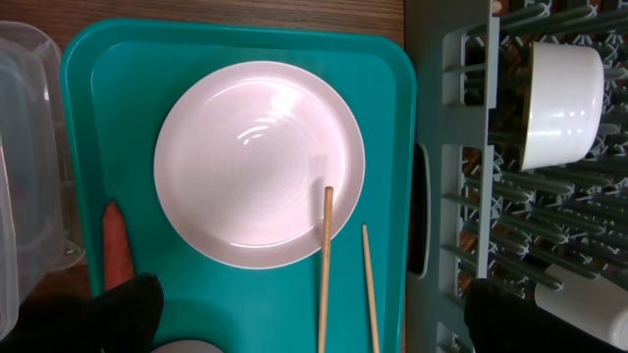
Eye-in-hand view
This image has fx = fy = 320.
Prompt: How far in front of the end effector tip, along its axis, is the white plate seen at (260, 138)? Answer in centimeters.
Response: 20.9 cm

Prompt: If the end effector travels 19 cm straight along where it's pointed, does it stop short of the grey dish rack seen at (515, 221)? True or false?
Response: true

Prompt: Where does the grey dish rack seen at (515, 221) sit, left or right, with respect to the gripper?
Response: right

Prompt: How much distance separates the camera from the orange carrot seen at (119, 261)? Answer in centimeters.
Response: 26.5 cm

Prompt: How far do I shift left or right to line up with the orange carrot seen at (119, 261)? Answer in centimeters.
Response: left: 16.3 cm

